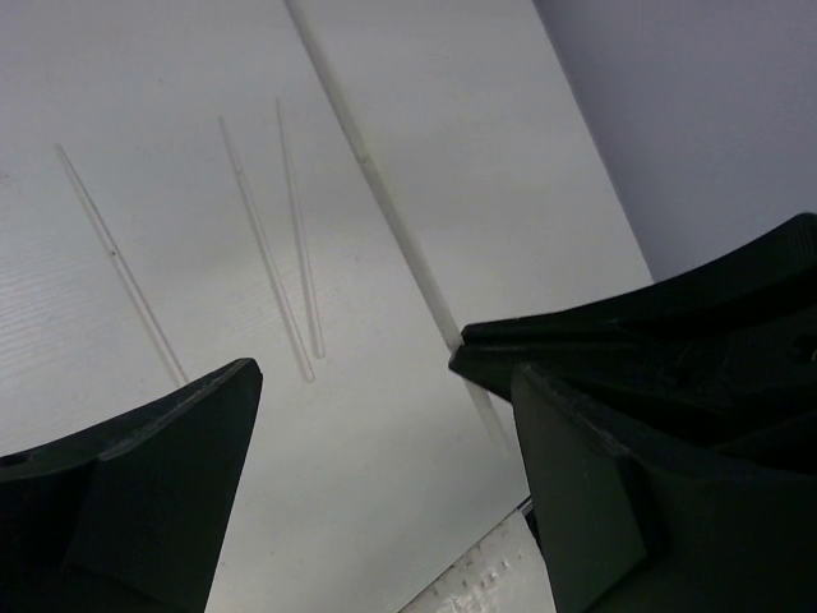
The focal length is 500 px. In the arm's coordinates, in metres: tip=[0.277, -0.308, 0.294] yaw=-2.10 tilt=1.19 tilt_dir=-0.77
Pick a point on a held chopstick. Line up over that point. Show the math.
Held chopstick: at (384, 211)
Going straight down, the gripper lands at: (216, 410)
Error right in the image: about 0.135 m
Error up in the image: about 0.190 m
Image right, in the arm's axes = (cos(yaw), sin(yaw)) = (cos(-2.10), sin(-2.10)) = (-0.505, -0.863)
Image up, in the arm's axes = (-sin(yaw), cos(yaw)) = (0.863, -0.505)
Move = error right * image right + error up * image up = 0.135 * (-0.505, -0.863) + 0.190 * (0.863, -0.505) = (0.096, -0.212) m
Goal = tip + move = (0.277, -0.308) + (0.096, -0.212) = (0.373, -0.520) m
Distance to move = sqrt(0.096^2 + (-0.212)^2) = 0.233 m
Lined up already (within 0.02 m)? 0.233 >= 0.02, so no
